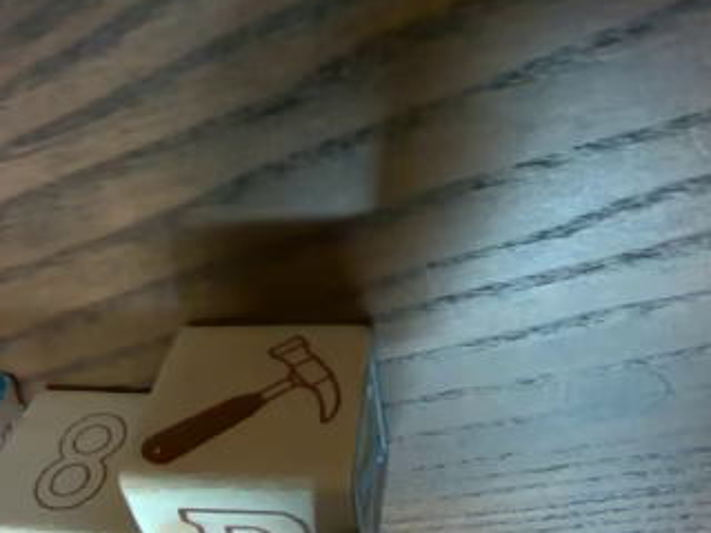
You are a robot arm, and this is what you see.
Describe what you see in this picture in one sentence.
Wooden toy blocks, one with a hammer picture and one with the number 8, sit at the lower left of a wood-grain surface.
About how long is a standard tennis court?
About 24 metres (78 feet)
Please determine whether the spot at pixel <27, 440> is closer to the camera than the hammer block located at <263, 454>. Write 1 for yes and 0 for no.
0
Does the spot at pixel <352, 298> lie farther from the camera than the spot at pixel <649, 118>? Write 1 for yes and 0 for no.
1
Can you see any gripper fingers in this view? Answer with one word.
No
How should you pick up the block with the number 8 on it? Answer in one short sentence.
Grip it gently by two opposite sides, taking care not to knock the block right beside it.
